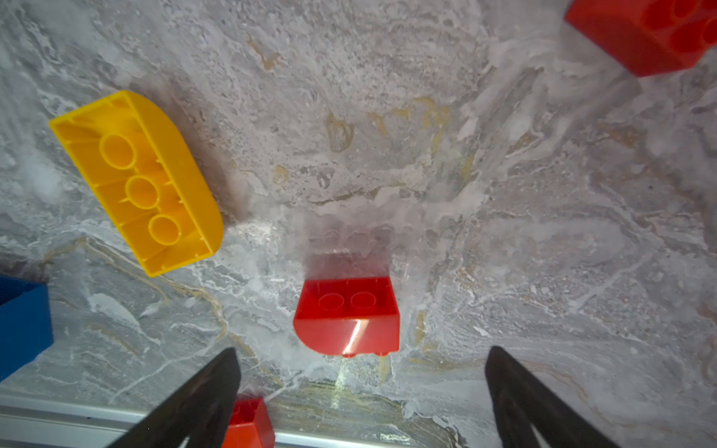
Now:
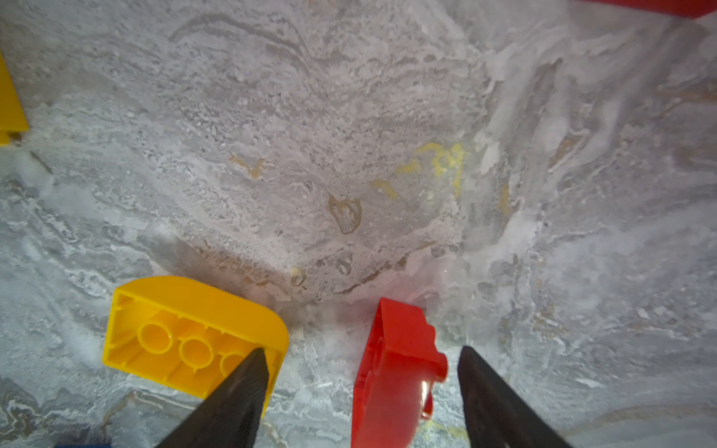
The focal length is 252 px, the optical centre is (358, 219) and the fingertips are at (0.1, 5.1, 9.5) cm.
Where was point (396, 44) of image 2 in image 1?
out of view
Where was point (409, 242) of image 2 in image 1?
[384, 177]
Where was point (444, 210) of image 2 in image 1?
[420, 160]
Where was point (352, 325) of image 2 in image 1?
[316, 234]
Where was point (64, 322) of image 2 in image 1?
[23, 145]
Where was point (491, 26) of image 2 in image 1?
[502, 17]
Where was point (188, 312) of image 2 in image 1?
[165, 160]
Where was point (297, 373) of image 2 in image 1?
[255, 263]
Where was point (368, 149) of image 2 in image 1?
[374, 83]
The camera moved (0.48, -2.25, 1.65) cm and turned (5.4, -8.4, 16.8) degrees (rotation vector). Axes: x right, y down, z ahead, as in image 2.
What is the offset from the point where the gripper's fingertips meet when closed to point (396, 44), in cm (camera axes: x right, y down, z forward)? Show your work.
Same point in image 1: out of view, so can't triangulate
Estimated depth ≈ 9.2 cm
Right of the camera ≈ 1.4 cm
Down from the camera ≈ -6.0 cm
Offset = (right, down, depth) − fingertips = (1.4, -6.0, 9.2) − (0.1, 5.1, 9.5) = (1.3, -11.1, -0.3) cm
Is that point where the fingertips would close? no
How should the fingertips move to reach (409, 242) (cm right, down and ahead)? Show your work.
Same point in image 1: (384, 177)
Lens distortion: small, but non-square pixels can throw off triangulation
Estimated depth ≈ 10.8 cm
Right of the camera = (x − centre x) × depth ÷ focal length = (409 − 358) × 10.8 ÷ 252 = 2.2 cm
Down from the camera = (y − centre y) × depth ÷ focal length = (242 − 219) × 10.8 ÷ 252 = 1.0 cm
Offset = (right, down, depth) − fingertips = (2.2, 1.0, 10.8) − (0.1, 5.1, 9.5) = (2.1, -4.1, 1.3) cm
Is that point where the fingertips would close? no
